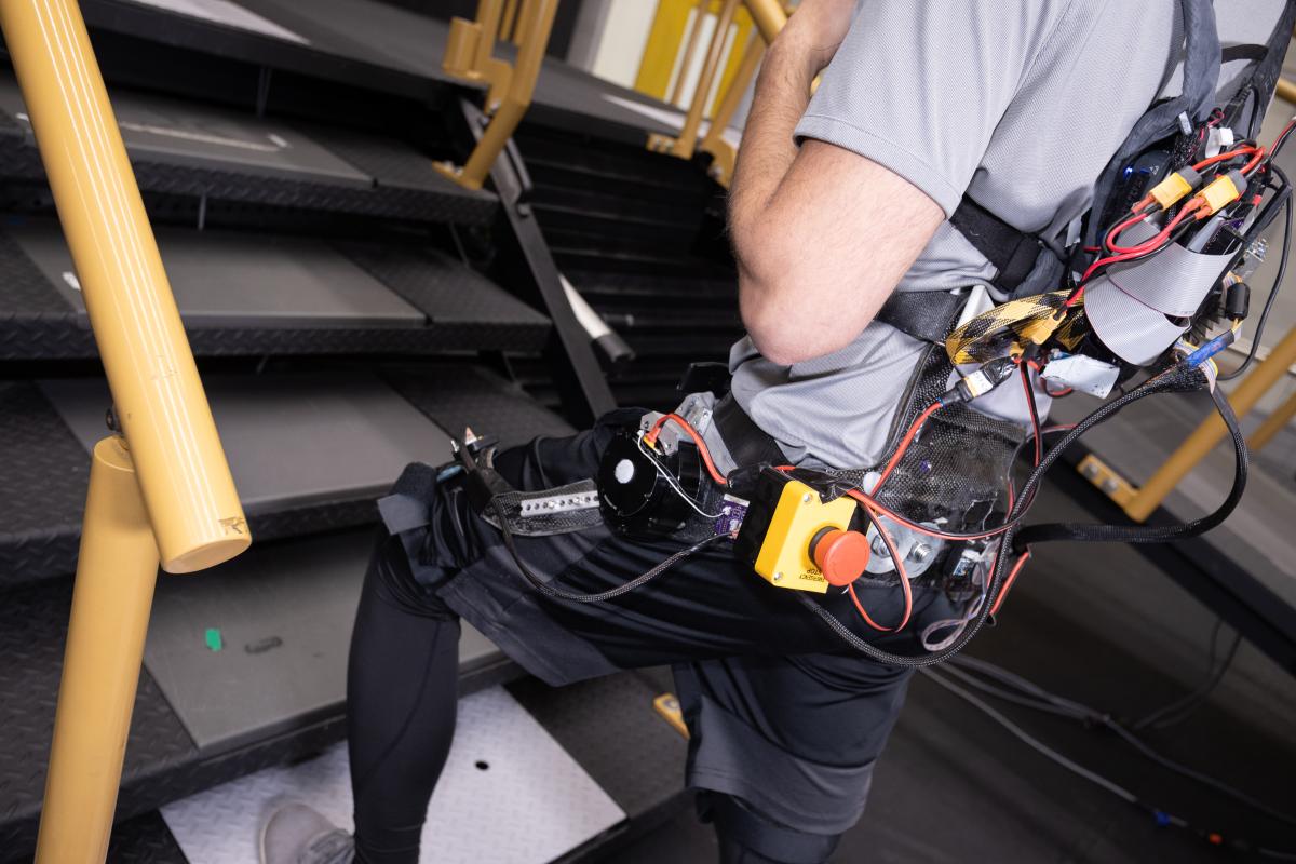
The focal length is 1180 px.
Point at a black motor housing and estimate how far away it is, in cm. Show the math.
Location: (647, 487)
Opposite edges: (598, 472), (696, 513)
Size in pixels = sqrt((696 - 598)**2 + (513 - 472)**2) = 106 px
True size ~ 8.0 cm
Depth = focal length * true size / size in pixels = 1180 * 8.0 / 106 = 89.1 cm
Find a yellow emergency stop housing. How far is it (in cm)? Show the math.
Location: (798, 537)
Opposite edges: (778, 585), (818, 494)
Size in pixels = sqrt((818 - 778)**2 + (585 - 494)**2) = 99 px
True size ~ 7.0 cm
Depth = focal length * true size / size in pixels = 1180 * 7.0 / 99 = 83.4 cm
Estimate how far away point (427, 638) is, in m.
1.082
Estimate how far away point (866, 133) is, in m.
0.740
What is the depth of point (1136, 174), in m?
0.816
